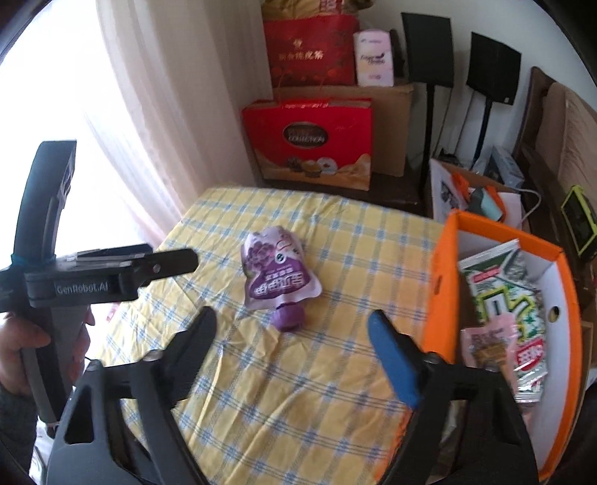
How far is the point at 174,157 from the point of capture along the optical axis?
0.330 meters

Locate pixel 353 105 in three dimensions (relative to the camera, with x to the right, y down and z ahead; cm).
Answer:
(13.2, -31.3, 42.1)

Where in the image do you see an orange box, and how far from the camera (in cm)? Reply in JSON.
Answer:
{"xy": [442, 283], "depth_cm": 16.3}

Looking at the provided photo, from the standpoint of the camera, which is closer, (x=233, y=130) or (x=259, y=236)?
(x=259, y=236)

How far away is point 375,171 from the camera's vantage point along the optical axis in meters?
0.616

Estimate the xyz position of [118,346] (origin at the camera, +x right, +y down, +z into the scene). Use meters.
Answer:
(-0.237, 0.134, 0.225)

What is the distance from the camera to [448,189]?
49.3cm

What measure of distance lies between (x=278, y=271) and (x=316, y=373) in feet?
0.359

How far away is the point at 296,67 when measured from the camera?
45.8 centimetres

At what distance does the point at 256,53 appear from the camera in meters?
0.431

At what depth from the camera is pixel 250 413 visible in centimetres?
16.5

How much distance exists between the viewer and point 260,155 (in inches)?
24.06

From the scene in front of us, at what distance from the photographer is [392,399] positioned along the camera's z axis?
6.10 inches

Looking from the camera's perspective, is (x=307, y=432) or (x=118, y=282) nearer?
(x=118, y=282)

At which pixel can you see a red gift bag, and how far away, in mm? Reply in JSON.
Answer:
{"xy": [309, 140], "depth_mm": 520}

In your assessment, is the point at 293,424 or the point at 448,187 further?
the point at 448,187

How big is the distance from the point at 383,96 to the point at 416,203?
0.937ft

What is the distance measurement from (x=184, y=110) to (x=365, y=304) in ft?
1.356

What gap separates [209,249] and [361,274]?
0.199 metres
